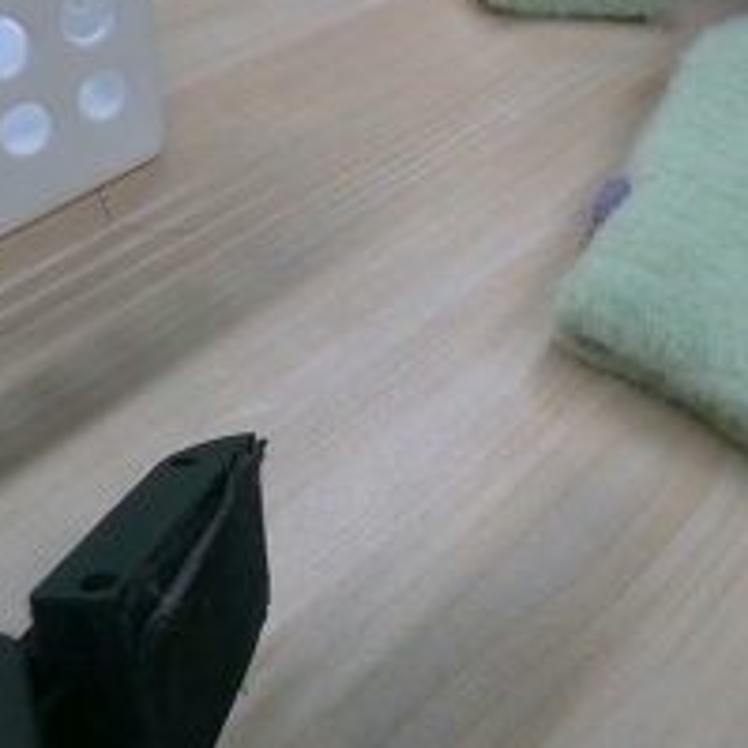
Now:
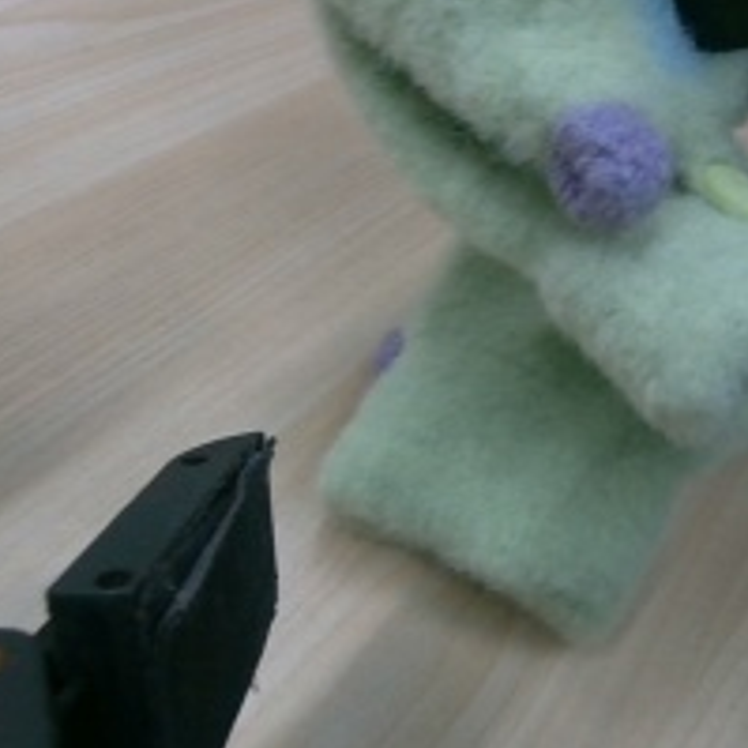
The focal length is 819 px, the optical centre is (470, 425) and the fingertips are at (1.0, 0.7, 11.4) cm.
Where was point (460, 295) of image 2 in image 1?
[685, 147]
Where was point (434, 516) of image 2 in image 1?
[670, 341]
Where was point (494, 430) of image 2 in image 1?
[728, 265]
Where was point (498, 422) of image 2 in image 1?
[731, 259]
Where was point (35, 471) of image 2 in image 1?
[286, 282]
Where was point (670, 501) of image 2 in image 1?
out of view
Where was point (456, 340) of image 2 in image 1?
[686, 184]
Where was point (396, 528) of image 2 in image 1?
[632, 350]
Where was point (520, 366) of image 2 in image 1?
out of view
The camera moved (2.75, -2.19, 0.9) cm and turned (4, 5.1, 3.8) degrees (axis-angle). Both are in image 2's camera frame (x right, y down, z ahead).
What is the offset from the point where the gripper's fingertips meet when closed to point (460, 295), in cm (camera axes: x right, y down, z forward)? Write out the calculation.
Same point in image 1: (685, 147)
Lens distortion: small
With the camera's turn undone = (685, 147) rotated by (-4, -5.1, -3.8) degrees = (589, 203)
Parallax in x = 589 - 460 = 129 px
Pixels from centre = 589 - 470 = 119 px
Depth = (focal length * move right - pixels from centre * move ahead) / parallax = (819 * 2.75 - 119 * 0.9) / 129 = (2252.25 - 107.1) / 129 = 2145.15 / 129 = 16.6 cm
Right of the camera = (x - centre x) * depth / focal length = (460 - 470) * 16.6 / 819 = -0.2 cm
Down from the camera = (y - centre y) * depth / focal length = (295 - 425) * 16.6 / 819 = -2.6 cm
Offset = (right, down, depth) - fingertips = (-0.2, -2.6, 16.6) - (1.0, 0.7, 11.4) = (-1.2, -3.3, 5.2) cm
Between the fingers? no
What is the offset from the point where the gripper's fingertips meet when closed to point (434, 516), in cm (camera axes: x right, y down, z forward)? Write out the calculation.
Same point in image 1: (670, 341)
Lens distortion: small
With the camera's turn undone = (670, 341) rotated by (-4, -5.1, -3.8) degrees = (589, 389)
Parallax in x = 589 - 434 = 155 px
Pixels from centre = 589 - 470 = 119 px
Depth = (focal length * move right - pixels from centre * move ahead) / parallax = (819 * 2.75 - 119 * 0.9) / 155 = (2252.25 - 107.1) / 155 = 2145.15 / 155 = 13.8 cm
Right of the camera = (x - centre x) * depth / focal length = (434 - 470) * 13.8 / 819 = -0.6 cm
Down from the camera = (y - centre y) * depth / focal length = (516 - 425) * 13.8 / 819 = 1.5 cm
Offset = (right, down, depth) - fingertips = (-0.6, 1.5, 13.8) - (1.0, 0.7, 11.4) = (-1.6, 0.8, 2.4) cm
Between the fingers? no
